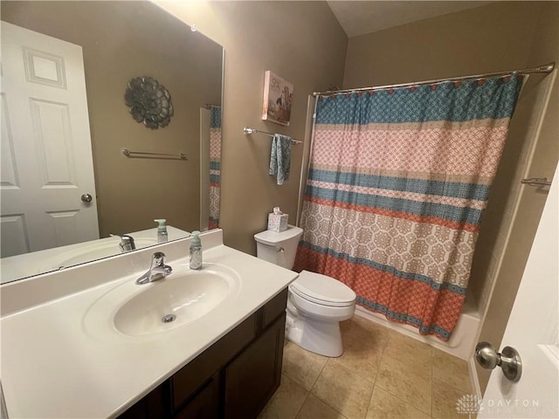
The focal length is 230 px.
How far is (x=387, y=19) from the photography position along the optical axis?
1939 millimetres

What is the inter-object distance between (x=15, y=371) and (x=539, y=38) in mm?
2915

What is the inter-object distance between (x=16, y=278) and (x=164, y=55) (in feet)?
3.07

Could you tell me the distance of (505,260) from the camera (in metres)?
1.34

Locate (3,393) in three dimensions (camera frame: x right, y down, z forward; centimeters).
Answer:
(-54, 36, 45)

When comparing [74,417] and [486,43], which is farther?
[486,43]

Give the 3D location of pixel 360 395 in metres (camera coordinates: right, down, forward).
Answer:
(0.46, 1.07, 1.31)

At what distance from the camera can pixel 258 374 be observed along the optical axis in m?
0.99

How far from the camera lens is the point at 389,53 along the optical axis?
2088 mm

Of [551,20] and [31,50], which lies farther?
[551,20]

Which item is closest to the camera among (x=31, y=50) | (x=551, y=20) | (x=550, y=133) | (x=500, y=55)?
(x=31, y=50)

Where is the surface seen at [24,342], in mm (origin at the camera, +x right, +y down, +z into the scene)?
(-644, 336, 576)

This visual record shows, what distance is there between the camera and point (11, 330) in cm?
61

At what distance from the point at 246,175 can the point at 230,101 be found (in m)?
0.43

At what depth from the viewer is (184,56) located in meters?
1.01

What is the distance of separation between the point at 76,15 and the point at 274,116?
100 cm

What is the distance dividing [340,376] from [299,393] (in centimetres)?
29

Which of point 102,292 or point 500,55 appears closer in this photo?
point 102,292

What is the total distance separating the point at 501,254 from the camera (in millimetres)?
1392

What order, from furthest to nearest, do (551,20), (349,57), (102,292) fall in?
1. (349,57)
2. (551,20)
3. (102,292)

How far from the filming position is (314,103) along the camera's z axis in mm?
1943

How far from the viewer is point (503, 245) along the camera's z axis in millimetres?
1402

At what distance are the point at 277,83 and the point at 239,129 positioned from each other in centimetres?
43
